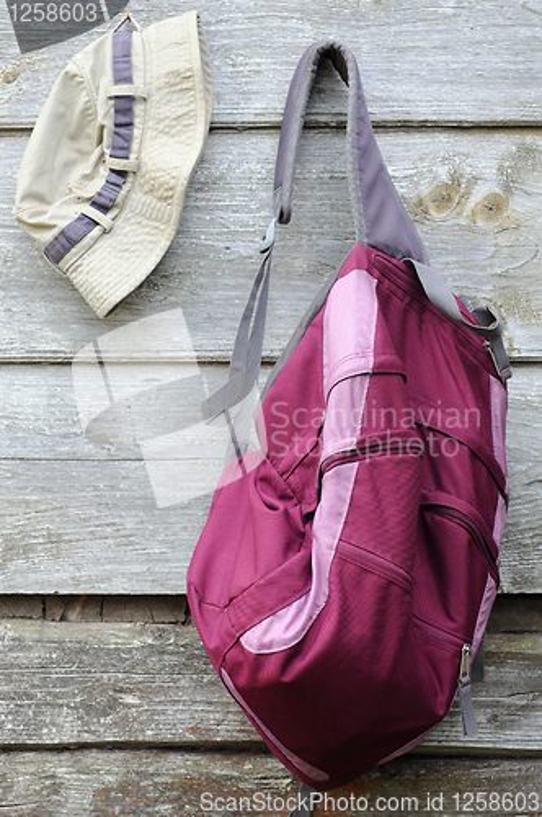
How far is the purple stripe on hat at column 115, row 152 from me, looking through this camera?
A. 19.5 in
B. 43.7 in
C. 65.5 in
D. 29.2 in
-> D
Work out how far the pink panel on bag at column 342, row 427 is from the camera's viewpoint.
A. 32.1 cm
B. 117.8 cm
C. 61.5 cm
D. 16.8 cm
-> C
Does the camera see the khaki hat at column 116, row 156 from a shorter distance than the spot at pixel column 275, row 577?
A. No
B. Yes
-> A
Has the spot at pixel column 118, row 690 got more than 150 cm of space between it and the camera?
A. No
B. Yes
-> A
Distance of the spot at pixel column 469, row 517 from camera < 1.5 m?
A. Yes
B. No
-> A
